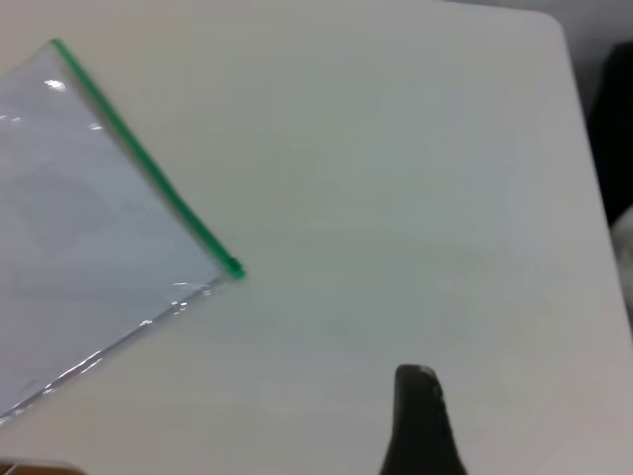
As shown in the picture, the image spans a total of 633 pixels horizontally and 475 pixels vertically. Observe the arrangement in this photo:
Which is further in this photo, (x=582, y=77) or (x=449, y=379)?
(x=582, y=77)

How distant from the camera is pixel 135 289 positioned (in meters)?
0.52

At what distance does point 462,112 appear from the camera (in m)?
0.66

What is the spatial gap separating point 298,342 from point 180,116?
0.28m

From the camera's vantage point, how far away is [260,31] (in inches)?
27.78

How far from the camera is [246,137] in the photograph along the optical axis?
61.7cm

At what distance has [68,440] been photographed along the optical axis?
17.63 inches

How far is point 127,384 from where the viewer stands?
1.551 ft

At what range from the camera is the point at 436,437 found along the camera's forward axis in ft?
0.32

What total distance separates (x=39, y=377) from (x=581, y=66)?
882mm

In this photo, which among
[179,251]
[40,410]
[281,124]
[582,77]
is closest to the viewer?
[40,410]

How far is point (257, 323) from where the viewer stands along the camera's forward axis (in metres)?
0.51

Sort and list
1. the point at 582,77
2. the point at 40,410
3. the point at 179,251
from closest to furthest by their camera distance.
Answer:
1. the point at 40,410
2. the point at 179,251
3. the point at 582,77

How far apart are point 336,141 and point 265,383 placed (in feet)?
0.88

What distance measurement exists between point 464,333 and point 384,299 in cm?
7.4

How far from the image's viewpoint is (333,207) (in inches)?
22.78

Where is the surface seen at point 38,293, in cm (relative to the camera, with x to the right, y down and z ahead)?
(-22.8, 4.3, 50.8)

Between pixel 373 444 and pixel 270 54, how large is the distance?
17.34 inches

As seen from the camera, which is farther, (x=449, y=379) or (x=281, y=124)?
(x=281, y=124)

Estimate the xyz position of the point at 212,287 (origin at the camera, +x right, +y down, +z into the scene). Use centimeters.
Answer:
(-8.6, 3.9, 52.3)

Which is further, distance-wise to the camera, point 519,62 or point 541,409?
point 519,62

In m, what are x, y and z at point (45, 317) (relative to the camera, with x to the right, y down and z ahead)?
(-0.217, 0.061, 0.497)

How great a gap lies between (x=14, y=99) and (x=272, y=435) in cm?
43.2
